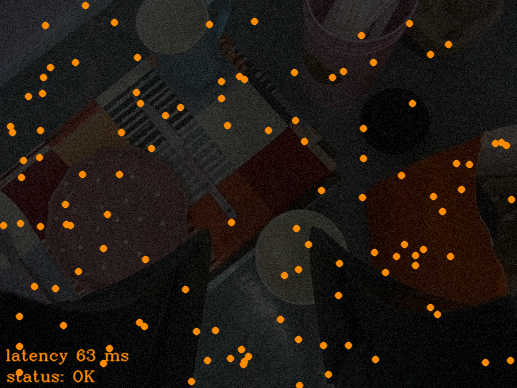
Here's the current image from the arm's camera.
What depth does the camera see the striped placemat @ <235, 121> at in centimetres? 44.0 centimeters.
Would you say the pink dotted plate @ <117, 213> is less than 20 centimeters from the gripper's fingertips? No.
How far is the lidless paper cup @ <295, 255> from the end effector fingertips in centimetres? 24.3 centimeters.
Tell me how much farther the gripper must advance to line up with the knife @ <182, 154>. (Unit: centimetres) 23.9 centimeters.
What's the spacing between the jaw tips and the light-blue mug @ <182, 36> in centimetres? 32.0 centimeters.
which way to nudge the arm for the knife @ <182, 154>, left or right Left.
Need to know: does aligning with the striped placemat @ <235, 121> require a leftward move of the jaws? Yes.
